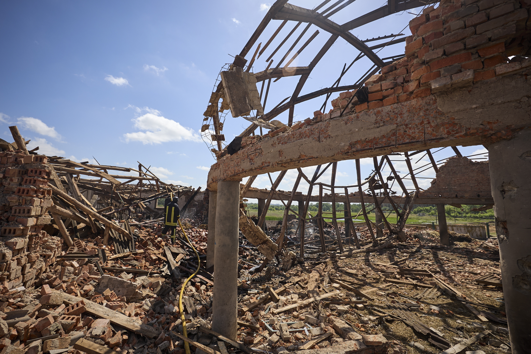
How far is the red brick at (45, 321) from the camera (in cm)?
352.3
